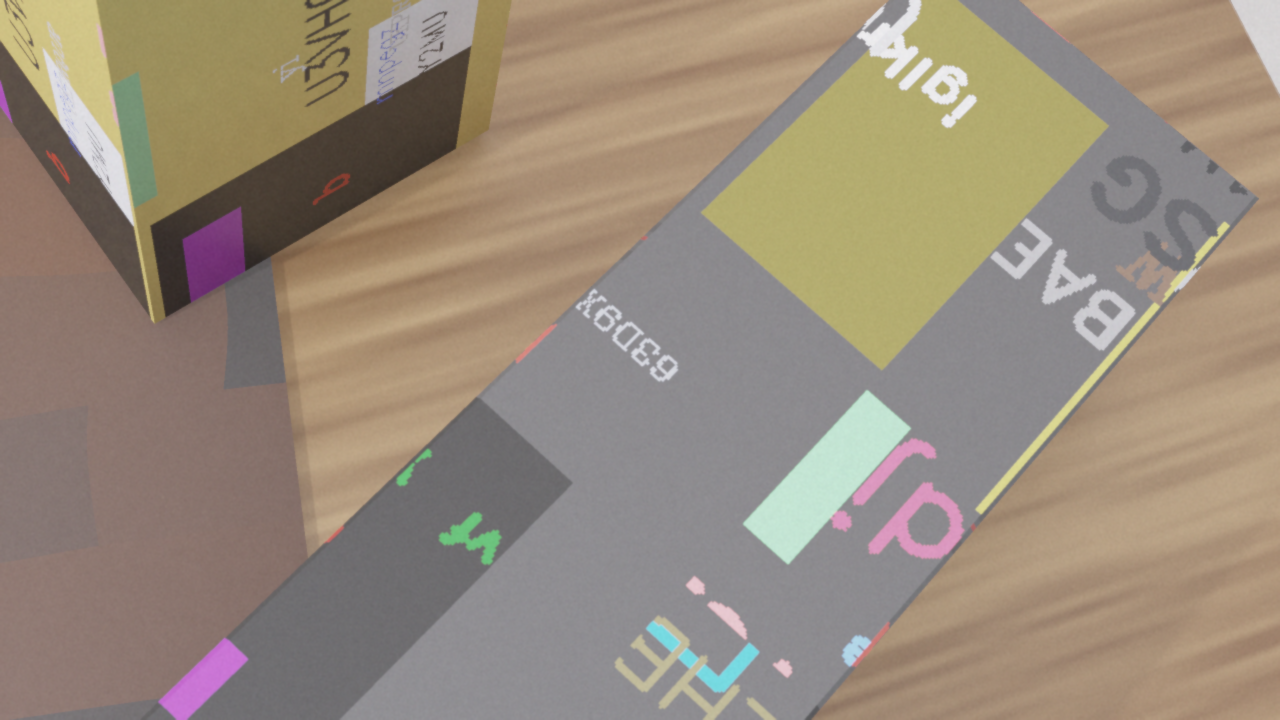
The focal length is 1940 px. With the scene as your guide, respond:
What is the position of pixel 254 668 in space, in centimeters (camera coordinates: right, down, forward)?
(-5.3, 4.2, 26.5)

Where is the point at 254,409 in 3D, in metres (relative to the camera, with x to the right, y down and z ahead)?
(-0.069, 0.009, 0.348)

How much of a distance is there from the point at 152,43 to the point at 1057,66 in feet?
0.483

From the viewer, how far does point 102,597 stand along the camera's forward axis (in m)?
0.331

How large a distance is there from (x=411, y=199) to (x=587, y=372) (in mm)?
94

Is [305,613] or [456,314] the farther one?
[456,314]

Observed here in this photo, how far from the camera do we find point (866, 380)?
0.296 meters

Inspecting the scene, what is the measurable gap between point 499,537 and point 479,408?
0.065 ft

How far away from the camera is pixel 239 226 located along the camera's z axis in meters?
0.339

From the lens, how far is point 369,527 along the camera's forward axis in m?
0.275

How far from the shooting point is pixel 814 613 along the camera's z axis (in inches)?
11.04

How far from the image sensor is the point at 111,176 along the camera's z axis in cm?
30.8

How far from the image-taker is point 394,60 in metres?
0.323

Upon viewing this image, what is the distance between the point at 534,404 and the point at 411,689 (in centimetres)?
4.6

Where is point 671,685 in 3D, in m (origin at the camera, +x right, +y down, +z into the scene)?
(0.004, 0.046, 0.273)

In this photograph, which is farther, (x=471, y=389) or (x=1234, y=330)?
(x=1234, y=330)

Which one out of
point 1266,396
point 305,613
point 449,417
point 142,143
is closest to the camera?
point 305,613

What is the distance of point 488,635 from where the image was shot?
0.891 ft

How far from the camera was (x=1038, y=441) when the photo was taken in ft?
0.973

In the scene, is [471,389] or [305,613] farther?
[471,389]

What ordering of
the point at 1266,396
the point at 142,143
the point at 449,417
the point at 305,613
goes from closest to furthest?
the point at 305,613 < the point at 142,143 < the point at 449,417 < the point at 1266,396
